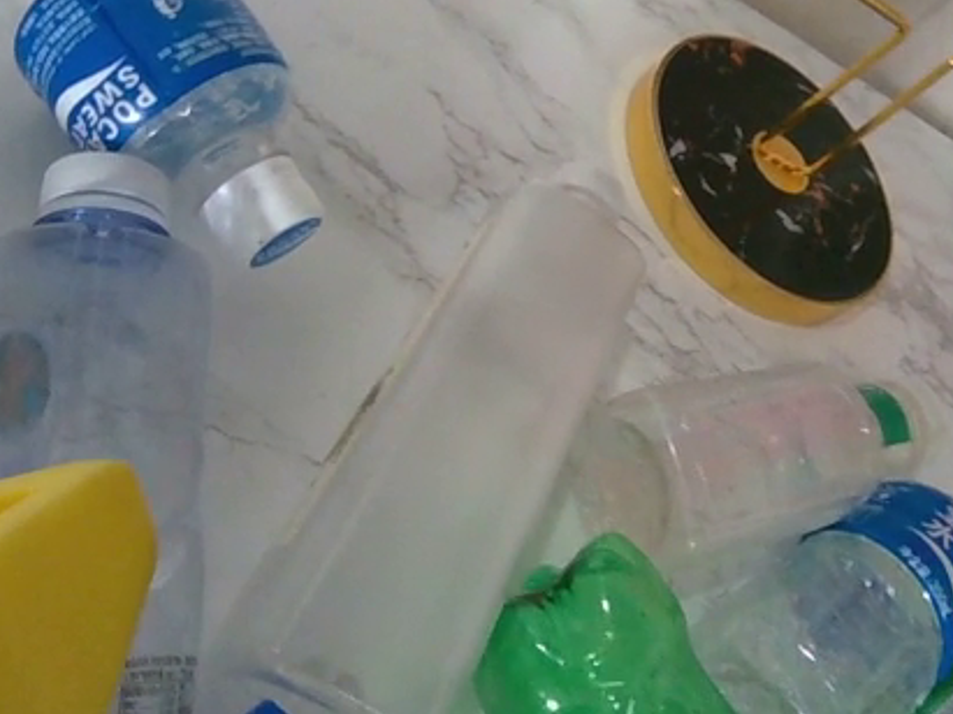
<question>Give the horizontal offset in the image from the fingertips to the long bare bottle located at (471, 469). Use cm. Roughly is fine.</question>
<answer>Approximately 4cm to the left.</answer>
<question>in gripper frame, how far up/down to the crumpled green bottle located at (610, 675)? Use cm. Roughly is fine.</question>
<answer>The TCP, moving up or down in the gripper frame to center on the crumpled green bottle located at (610, 675), needs to go 15cm down.</answer>
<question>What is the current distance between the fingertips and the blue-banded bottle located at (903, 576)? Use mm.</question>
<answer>246mm, roughly.</answer>
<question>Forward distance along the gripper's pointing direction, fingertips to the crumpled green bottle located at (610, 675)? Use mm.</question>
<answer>Close to 82mm.</answer>
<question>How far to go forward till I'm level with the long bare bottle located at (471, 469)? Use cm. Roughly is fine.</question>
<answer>The long bare bottle located at (471, 469) is 11cm ahead.</answer>
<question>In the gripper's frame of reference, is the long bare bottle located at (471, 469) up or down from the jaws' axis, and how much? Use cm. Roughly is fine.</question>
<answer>The gripper's vertical error to the long bare bottle located at (471, 469), expressed in its own frame, is 10cm down.</answer>
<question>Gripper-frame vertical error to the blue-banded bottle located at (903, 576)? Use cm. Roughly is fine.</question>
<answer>The TCP, moving up or down in the end effector's frame to center on the blue-banded bottle located at (903, 576), needs to go 18cm down.</answer>
